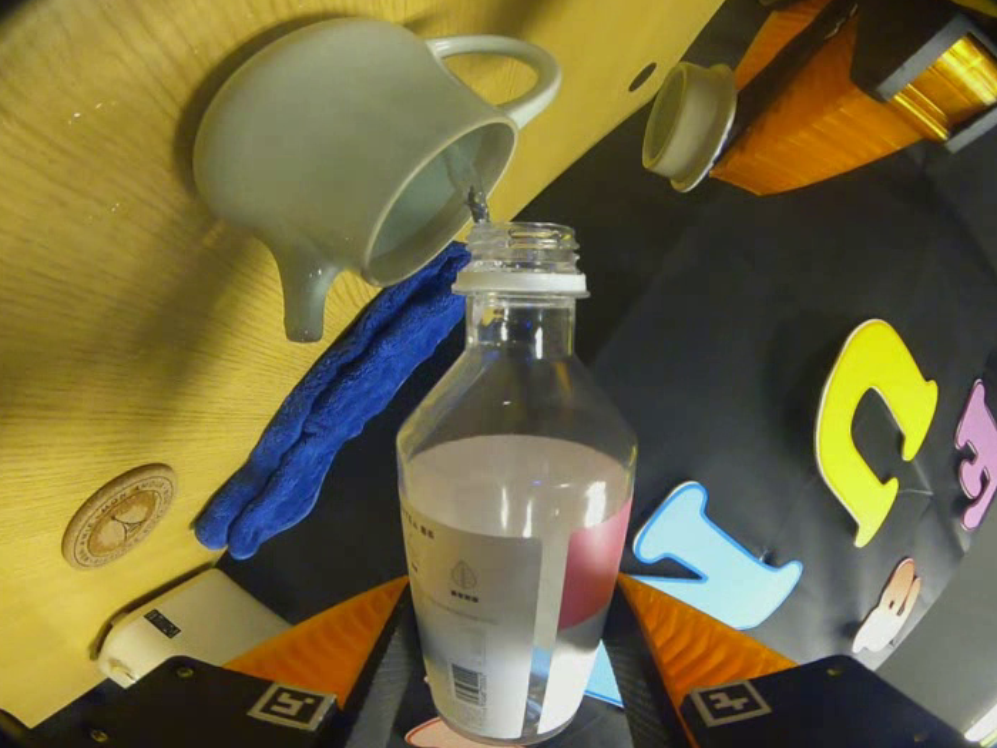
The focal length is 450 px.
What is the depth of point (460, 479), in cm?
8.5
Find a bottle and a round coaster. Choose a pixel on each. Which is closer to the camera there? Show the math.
Bottle: at (513, 440), depth ≈ 8.7 cm
Round coaster: at (140, 493), depth ≈ 18.6 cm
Compare the depths: 8.7 < 18.6
Closer to the camera: bottle
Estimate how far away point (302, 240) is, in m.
0.106
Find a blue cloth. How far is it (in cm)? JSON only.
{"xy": [267, 497], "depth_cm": 31.0}
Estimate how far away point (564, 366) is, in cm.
9.7
